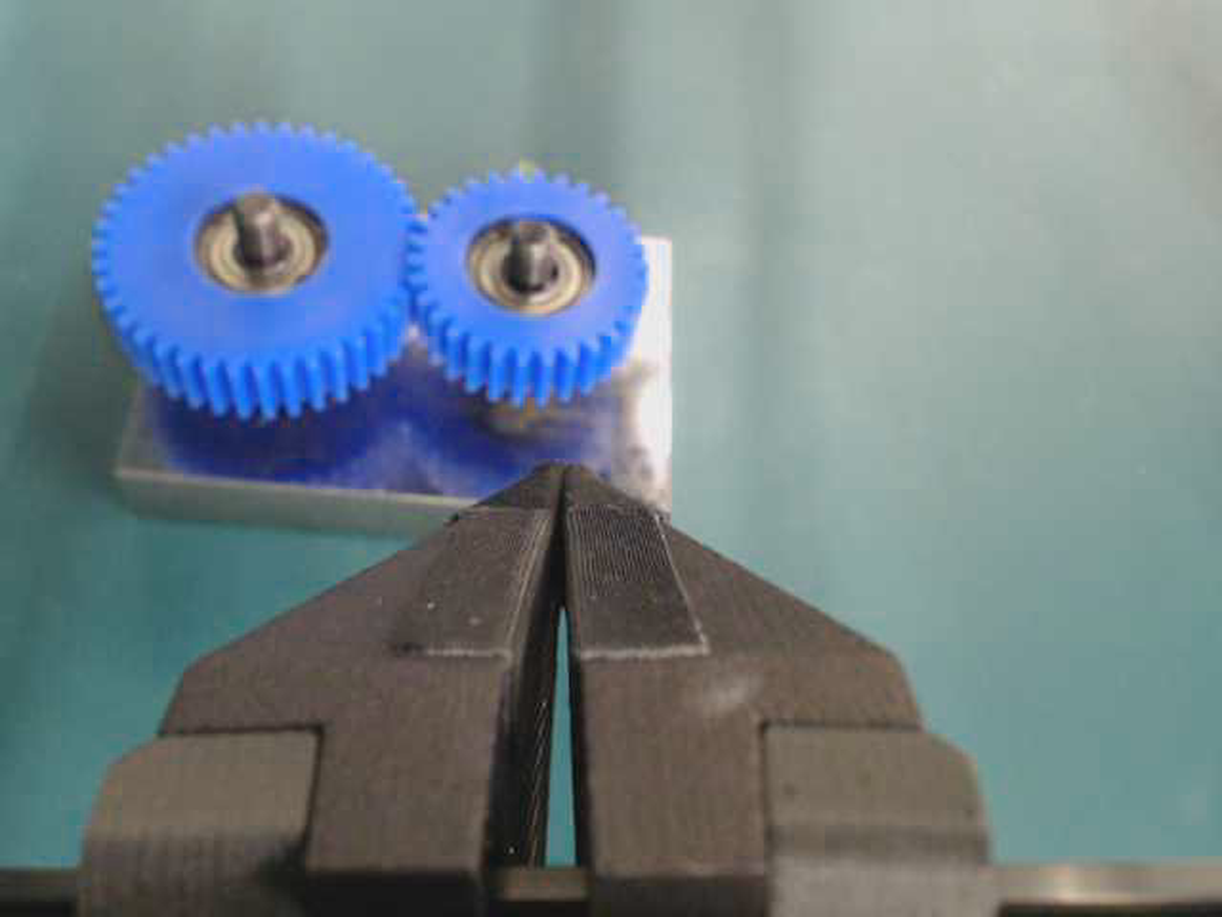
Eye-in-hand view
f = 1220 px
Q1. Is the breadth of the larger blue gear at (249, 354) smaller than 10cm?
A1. Yes.

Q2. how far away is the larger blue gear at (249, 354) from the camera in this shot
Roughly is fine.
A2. That's 28cm.

